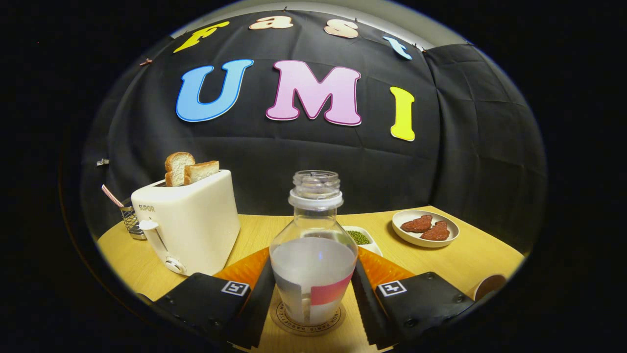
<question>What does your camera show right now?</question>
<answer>My gripper is around a clear bottle on a wooden table, with a white toaster to the left, a plate of brown food to the right and a black cloth behind.</answer>
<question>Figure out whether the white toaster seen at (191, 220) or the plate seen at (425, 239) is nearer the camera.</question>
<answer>white toaster</answer>
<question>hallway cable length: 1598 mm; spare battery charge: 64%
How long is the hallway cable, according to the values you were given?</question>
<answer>The hallway cable is 1598 mm long.</answer>
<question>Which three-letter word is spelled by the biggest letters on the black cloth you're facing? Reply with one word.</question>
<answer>UMI</answer>
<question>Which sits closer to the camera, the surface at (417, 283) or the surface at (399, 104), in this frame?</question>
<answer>surface at (417, 283)</answer>
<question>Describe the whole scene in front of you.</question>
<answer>A wooden table holds a white toaster with bread sticking out of it, an uncapped clear bottle between my gripper fingers, a small dish of green food and a plate with two brown pieces of food. Behind the table hangs a black cloth with large colourful letters spelling 'Fast UMI'. The view is a round fisheye image with black around it.</answer>
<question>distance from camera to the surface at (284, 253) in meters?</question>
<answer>0.092</answer>
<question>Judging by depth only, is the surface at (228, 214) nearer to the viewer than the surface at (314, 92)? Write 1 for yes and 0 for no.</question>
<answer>1</answer>
